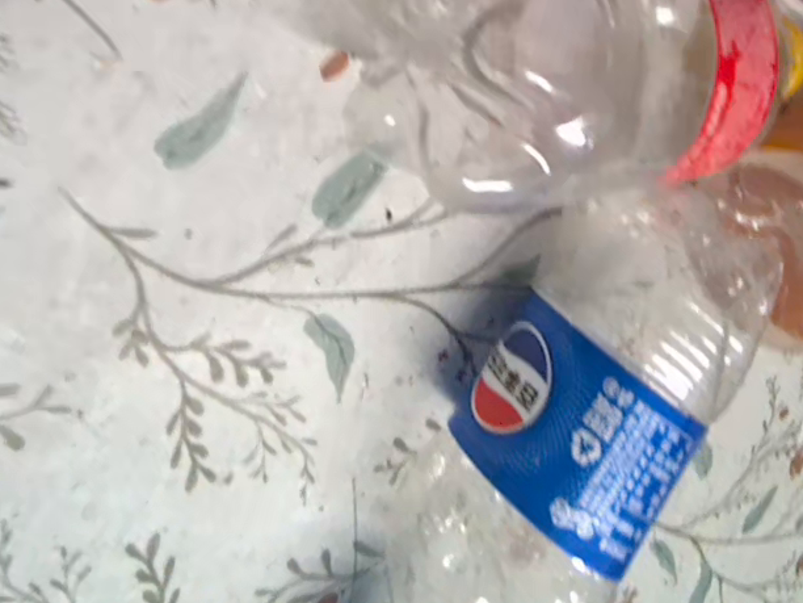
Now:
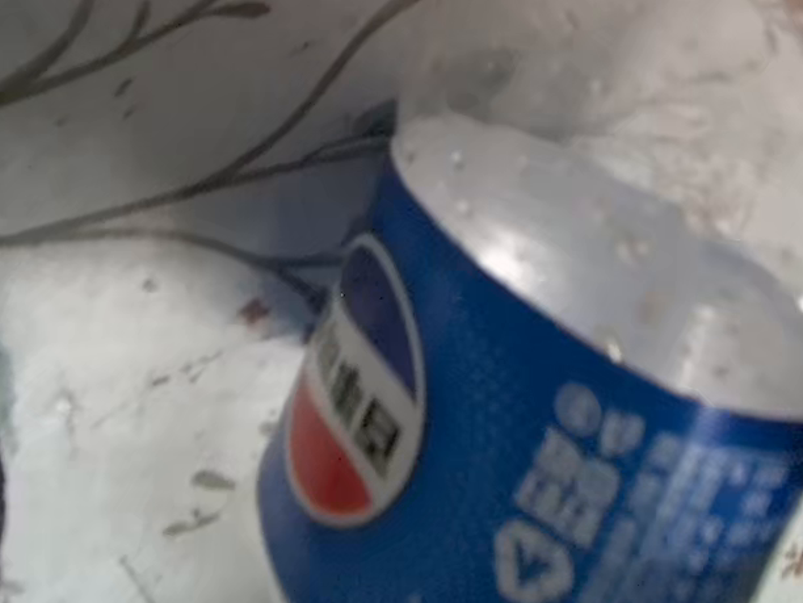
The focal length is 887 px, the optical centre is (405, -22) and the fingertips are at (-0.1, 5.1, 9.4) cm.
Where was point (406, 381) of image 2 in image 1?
[542, 374]
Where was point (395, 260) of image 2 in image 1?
[541, 332]
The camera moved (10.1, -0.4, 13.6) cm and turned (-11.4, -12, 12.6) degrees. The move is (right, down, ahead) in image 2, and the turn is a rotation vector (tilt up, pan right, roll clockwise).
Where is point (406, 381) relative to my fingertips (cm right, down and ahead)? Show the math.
Same point in image 1: (542, 374)
Lens distortion: small
Corrected for the turn = (542, 374) rotated by (11.4, 12, -12.6) degrees = (791, 137)
Shift in x = 791 − 406 = 385 px
Pixels from centre = 791 − 405 = 386 px
Depth = (focal length × move right − pixels from centre × move ahead) ÷ shift = (887 × 10.1 − 386 × 13.6) ÷ 385 = (8958.7 − 5249.6) ÷ 385 = 3709.1 ÷ 385 = 9.6 cm
Right of the camera ≈ 0.0 cm
Down from the camera ≈ 4.1 cm
Offset = (right, down, depth) − fingertips = (0.0, 4.1, 9.6) − (-0.1, 5.1, 9.4) = (0.1, -1.0, 0.2) cm
Would the fingertips close on that exact spot? maybe
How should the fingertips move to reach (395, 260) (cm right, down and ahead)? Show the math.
Same point in image 1: (541, 332)
Lens distortion: small
Corrected for the turn = (541, 332) rotated by (11.4, 12, -12.6) degrees = (784, 98)
Shift in x = 784 − 395 = 389 px
Pixels from centre = 784 − 405 = 379 px
Depth = (focal length × move right − pixels from centre × move ahead) ÷ shift = (887 × 10.1 − 379 × 13.6) ÷ 389 = (8958.7 − 5154.4) ÷ 389 = 3804.3 ÷ 389 = 9.8 cm
Right of the camera ≈ -0.1 cm
Down from the camera ≈ 2.9 cm
Offset = (right, down, depth) − fingertips = (-0.1, 2.9, 9.8) − (-0.1, 5.1, 9.4) = (0.0, -2.2, 0.4) cm
Would the fingertips close on that exact spot? maybe
